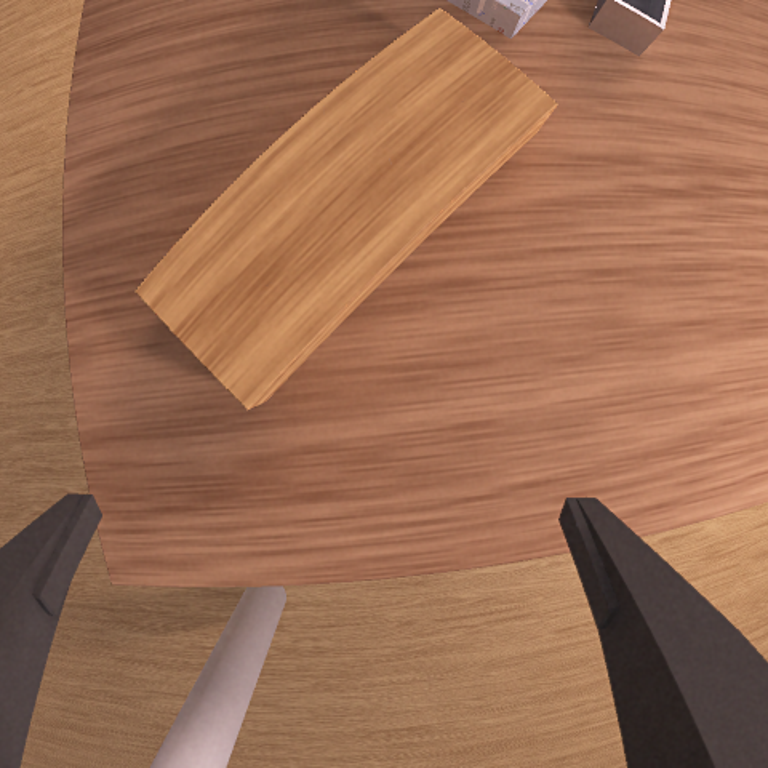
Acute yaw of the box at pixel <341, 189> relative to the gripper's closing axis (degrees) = 45
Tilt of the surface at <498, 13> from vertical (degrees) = 1
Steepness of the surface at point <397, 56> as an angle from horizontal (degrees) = 0
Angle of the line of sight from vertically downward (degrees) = 4
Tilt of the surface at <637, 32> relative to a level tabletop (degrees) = 90
